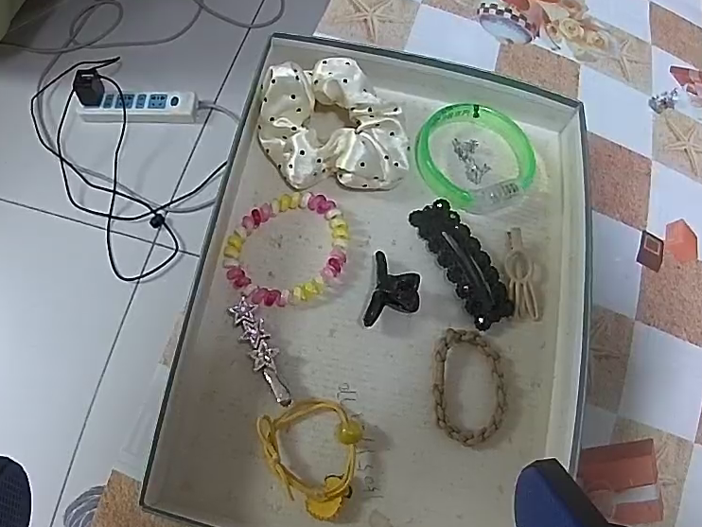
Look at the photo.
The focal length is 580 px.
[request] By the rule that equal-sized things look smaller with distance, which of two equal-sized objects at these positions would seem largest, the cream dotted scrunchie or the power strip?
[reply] the cream dotted scrunchie
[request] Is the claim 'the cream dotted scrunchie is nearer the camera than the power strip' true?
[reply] yes
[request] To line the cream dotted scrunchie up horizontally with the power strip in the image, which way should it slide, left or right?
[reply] left
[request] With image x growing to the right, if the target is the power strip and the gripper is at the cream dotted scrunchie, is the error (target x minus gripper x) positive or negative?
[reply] negative
